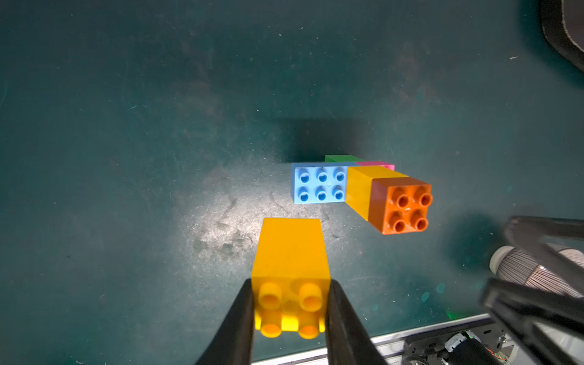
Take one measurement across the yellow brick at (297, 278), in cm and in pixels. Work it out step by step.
True size ≈ 3.2 cm
Edges: (251, 277), (330, 279)
Apparent size = sqrt((330 - 251)^2 + (279 - 277)^2) = 79 px
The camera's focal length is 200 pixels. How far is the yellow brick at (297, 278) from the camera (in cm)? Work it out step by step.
Distance from the camera = focal length * true size / apparent size = 200 * 3.2 / 79 = 8.1 cm
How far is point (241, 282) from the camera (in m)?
0.251
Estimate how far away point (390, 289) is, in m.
0.294
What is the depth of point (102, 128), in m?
0.190
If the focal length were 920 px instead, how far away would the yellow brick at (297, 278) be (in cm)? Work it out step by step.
Distance from the camera = focal length * true size / apparent size = 920 * 3.2 / 79 = 37.3 cm
